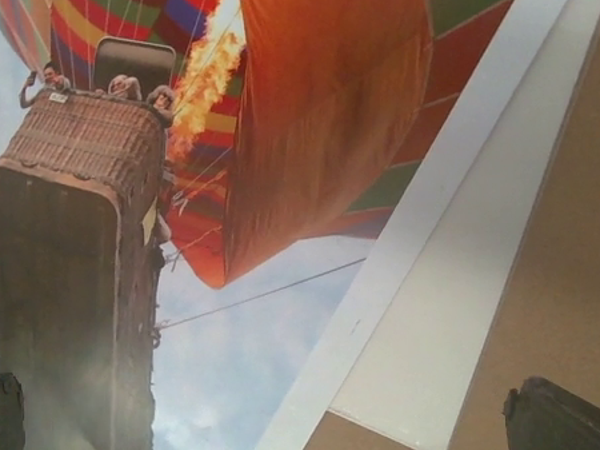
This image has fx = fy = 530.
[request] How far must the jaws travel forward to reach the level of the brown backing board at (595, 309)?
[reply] approx. 7.7 cm
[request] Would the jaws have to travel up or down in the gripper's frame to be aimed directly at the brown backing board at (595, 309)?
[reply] down
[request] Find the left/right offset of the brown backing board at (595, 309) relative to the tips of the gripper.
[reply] 11.3 cm right
